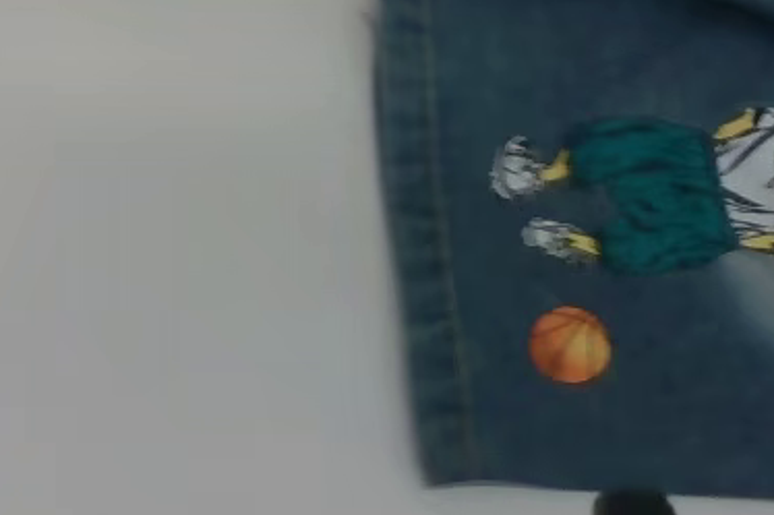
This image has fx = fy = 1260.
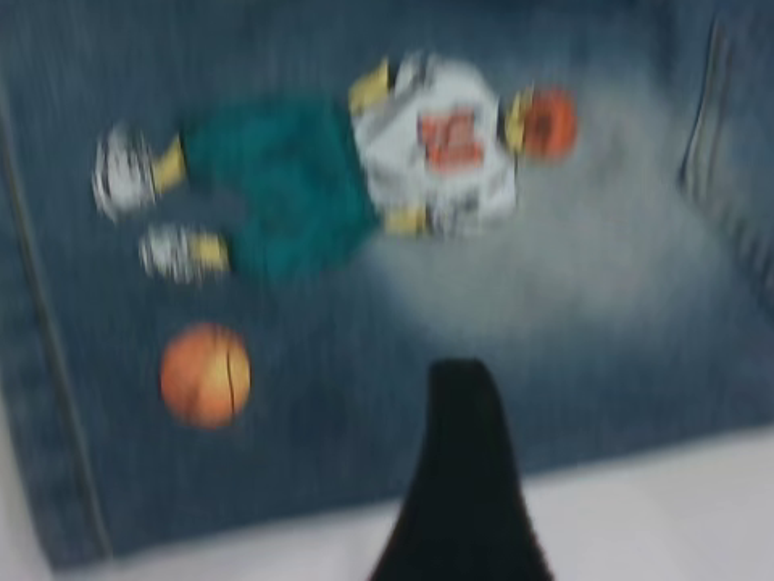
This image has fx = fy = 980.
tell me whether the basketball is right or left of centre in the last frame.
Left
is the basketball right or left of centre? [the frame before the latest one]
Right
